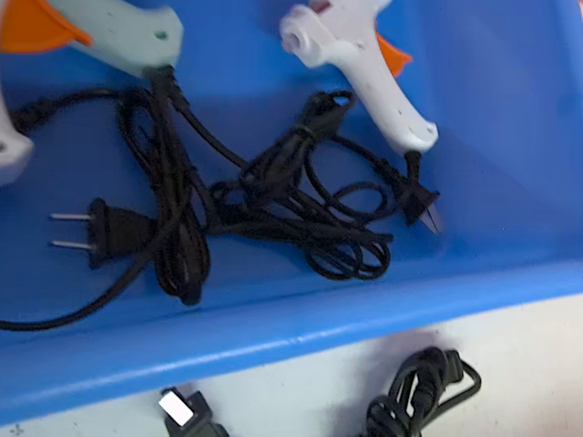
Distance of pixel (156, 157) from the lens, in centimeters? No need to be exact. 29 cm.
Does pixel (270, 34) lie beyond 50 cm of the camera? No.
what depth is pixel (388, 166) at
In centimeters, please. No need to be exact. 35 cm.
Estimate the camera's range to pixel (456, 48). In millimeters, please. 362 mm.
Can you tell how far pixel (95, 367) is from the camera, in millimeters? 166 mm.
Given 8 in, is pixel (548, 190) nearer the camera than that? No.
